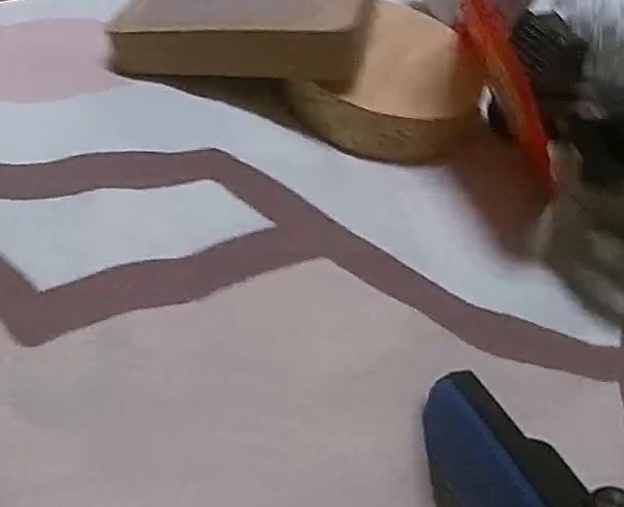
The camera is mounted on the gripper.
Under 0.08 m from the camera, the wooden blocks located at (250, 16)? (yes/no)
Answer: no
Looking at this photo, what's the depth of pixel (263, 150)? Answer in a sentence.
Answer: I'd estimate 0.154 m.
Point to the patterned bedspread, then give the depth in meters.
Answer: (182, 418), 0.107 m
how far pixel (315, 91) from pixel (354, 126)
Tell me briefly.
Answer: 0.014 m or so.
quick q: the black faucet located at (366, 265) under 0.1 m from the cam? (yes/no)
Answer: I can't spot any black faucet.
